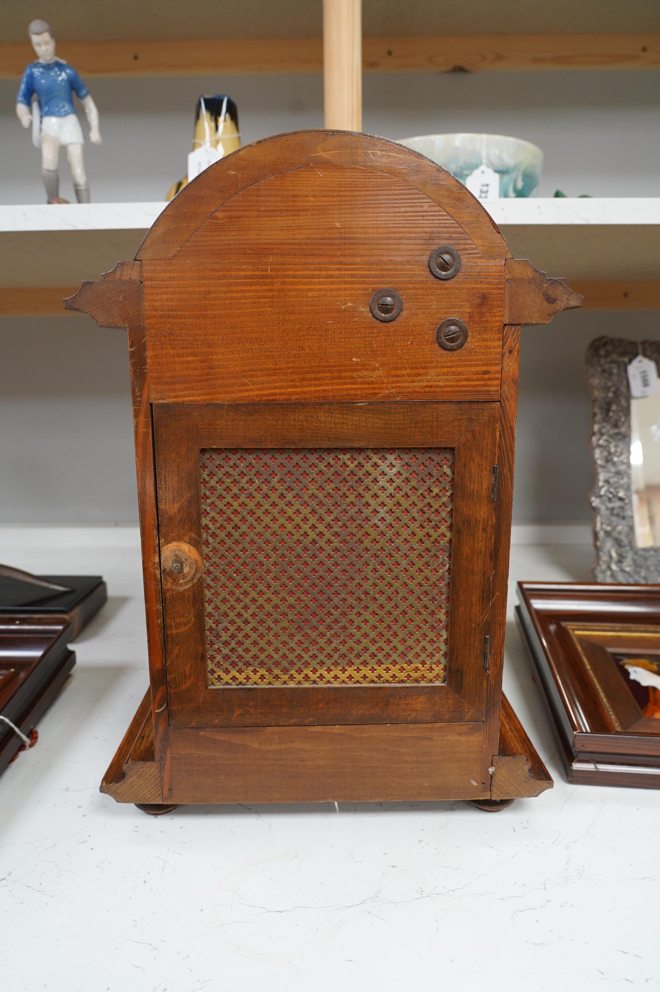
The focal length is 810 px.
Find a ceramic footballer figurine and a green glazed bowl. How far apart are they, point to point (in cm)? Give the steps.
Ceramic footballer figurine: pixel (55, 112), depth ≈ 76.1 cm
Green glazed bowl: pixel (486, 153), depth ≈ 73.4 cm
Difference in the image plane ≈ 40.3 cm
Depth difference = 76.1 - 73.4 = 2.7 cm
Total distance = sqrt(difference in the image plane^2 + depth difference^2) = sqrt(40.3^2 + 2.7^2) = 40.4 cm
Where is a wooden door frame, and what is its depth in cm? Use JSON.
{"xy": [328, 432], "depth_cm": 49.5}
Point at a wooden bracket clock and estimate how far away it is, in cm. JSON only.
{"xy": [323, 482], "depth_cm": 50.8}
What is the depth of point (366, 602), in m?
0.522
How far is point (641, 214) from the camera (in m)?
0.682
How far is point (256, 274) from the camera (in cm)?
47.1
